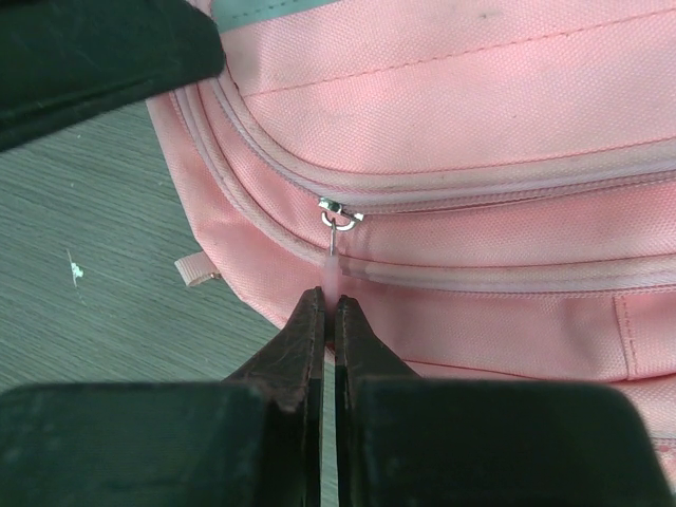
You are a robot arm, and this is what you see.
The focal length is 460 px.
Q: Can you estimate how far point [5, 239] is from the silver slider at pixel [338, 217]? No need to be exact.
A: 27 cm.
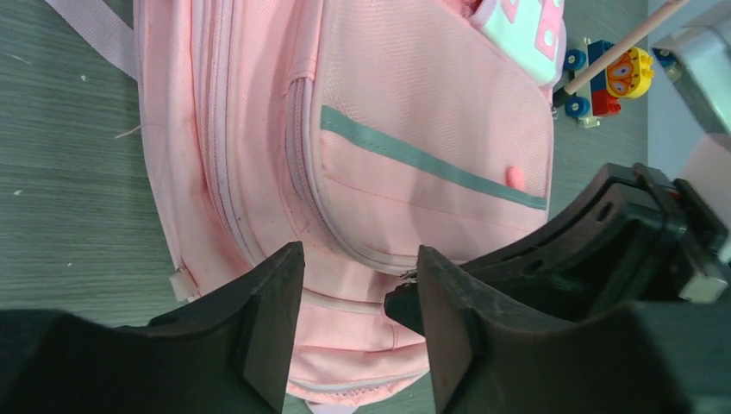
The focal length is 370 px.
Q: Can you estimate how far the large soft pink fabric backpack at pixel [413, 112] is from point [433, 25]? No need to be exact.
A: 5 cm.
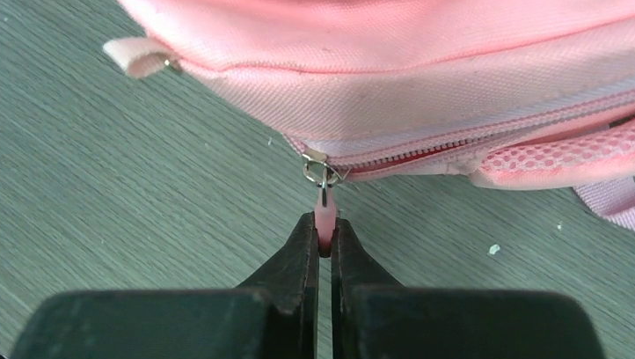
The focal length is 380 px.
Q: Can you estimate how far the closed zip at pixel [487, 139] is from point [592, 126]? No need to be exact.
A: 4 cm.
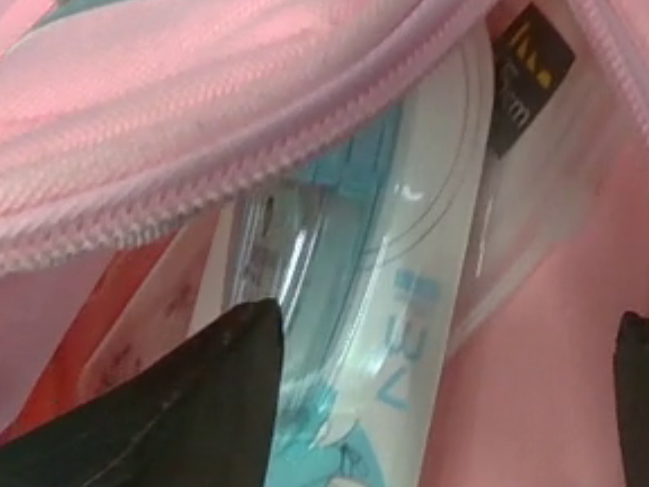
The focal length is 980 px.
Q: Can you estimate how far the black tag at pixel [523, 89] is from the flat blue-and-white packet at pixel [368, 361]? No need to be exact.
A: 6 cm.
